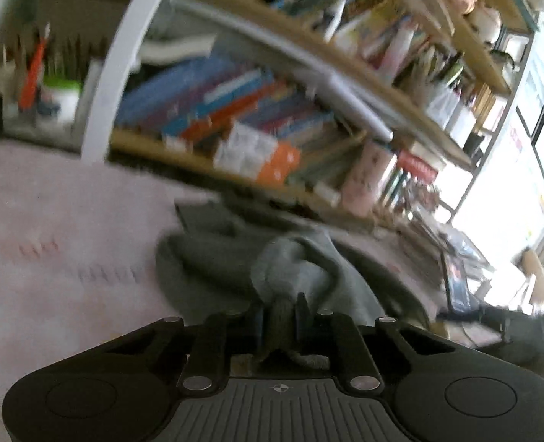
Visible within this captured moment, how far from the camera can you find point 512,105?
60.3cm

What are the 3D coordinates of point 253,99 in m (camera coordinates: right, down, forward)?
(-0.036, -0.230, 0.510)

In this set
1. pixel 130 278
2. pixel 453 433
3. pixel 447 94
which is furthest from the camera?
pixel 447 94

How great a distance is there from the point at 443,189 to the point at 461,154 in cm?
16.1

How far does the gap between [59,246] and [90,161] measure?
0.22 m

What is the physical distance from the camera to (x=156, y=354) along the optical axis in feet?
0.22

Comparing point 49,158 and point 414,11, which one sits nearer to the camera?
point 49,158

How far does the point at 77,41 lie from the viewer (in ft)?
1.38

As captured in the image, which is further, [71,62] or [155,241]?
[71,62]

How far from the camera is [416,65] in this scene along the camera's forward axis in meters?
0.56

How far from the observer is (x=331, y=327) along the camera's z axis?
88 millimetres

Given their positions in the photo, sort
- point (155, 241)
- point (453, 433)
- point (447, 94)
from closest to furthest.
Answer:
point (453, 433) → point (155, 241) → point (447, 94)

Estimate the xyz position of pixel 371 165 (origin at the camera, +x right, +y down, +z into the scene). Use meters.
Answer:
(0.215, -0.121, 0.589)

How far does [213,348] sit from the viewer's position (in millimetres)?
73

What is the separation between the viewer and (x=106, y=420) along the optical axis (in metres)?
0.04

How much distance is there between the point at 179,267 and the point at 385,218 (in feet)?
2.03

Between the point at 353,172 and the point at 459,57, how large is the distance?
0.39 metres

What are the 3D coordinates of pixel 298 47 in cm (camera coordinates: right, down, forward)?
(5.1, -35.0, 50.1)

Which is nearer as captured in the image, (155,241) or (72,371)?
(72,371)

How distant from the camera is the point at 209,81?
0.47 metres

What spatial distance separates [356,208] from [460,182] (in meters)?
0.45

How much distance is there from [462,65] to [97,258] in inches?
29.93

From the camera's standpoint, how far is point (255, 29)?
467 millimetres
